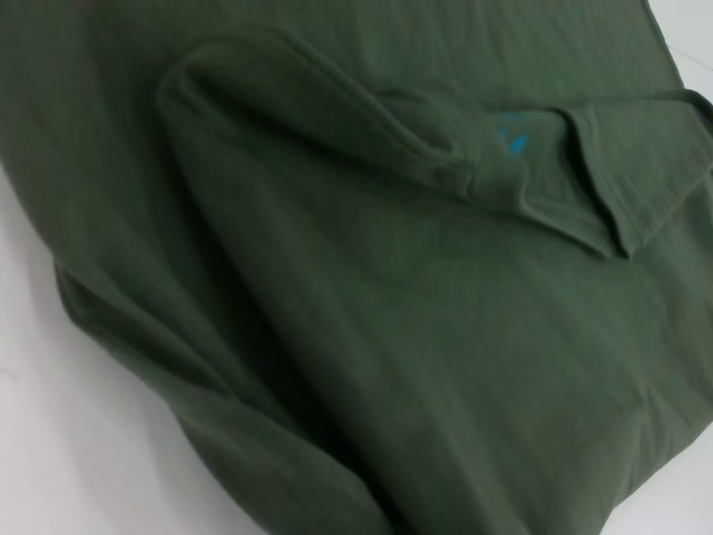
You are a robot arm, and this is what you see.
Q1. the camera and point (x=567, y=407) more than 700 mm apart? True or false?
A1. False

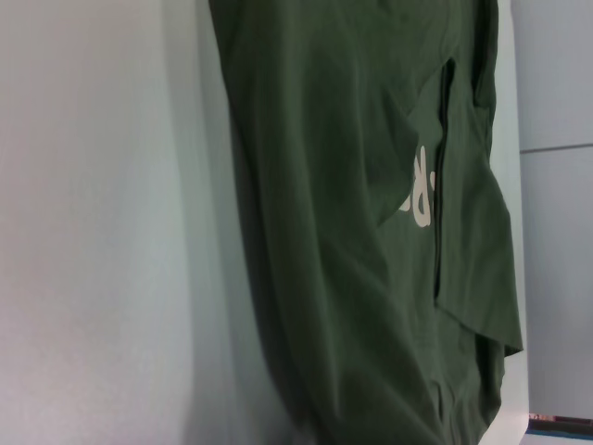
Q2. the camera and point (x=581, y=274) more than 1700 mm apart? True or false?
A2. False

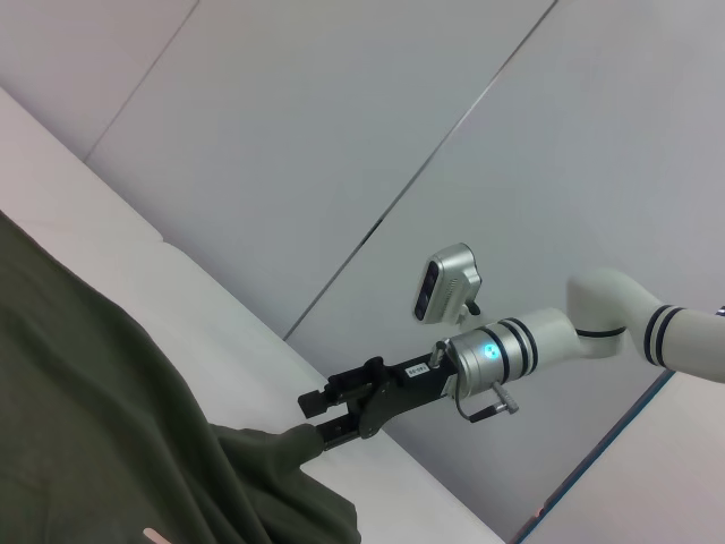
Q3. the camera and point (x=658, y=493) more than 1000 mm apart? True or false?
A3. True

